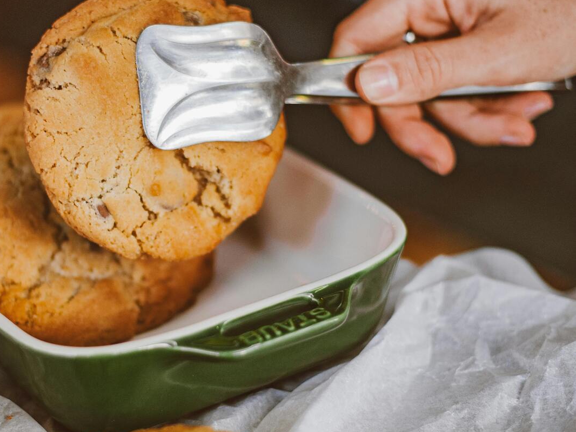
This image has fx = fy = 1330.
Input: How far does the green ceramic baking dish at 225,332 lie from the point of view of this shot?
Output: around 49.7 centimeters
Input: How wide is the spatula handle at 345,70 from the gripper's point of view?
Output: around 2.0 centimeters
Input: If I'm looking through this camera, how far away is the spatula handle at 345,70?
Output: around 56.4 centimeters
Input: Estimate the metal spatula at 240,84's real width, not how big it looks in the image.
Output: around 4.5 centimeters
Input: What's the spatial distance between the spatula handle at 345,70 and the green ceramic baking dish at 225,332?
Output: around 13.2 centimeters
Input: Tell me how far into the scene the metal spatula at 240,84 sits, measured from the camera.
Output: around 51.8 centimeters
